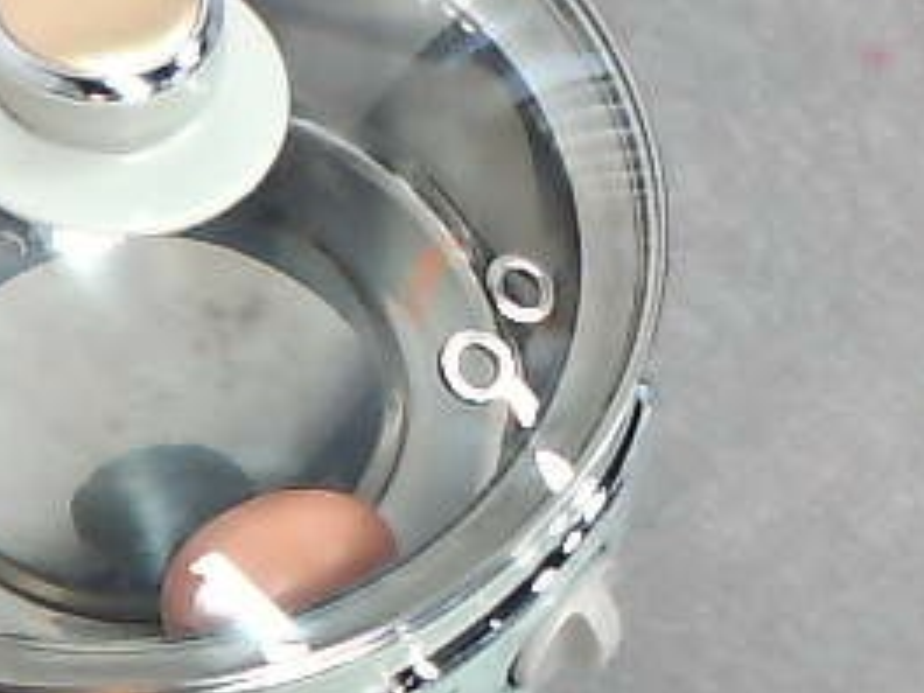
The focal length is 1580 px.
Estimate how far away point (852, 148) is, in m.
0.568
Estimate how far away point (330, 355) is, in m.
0.476
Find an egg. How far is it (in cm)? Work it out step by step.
Location: (292, 547)
Edge pixels: (163, 605), (374, 511)
Size in the image = √((374 − 163)² + (605 − 511)²) = 231 px
Real size ≈ 5.6 cm
Depth = focal length × real size / size in the image = 1580 × 5.6 / 231 = 38.3 cm
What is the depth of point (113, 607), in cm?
43.3
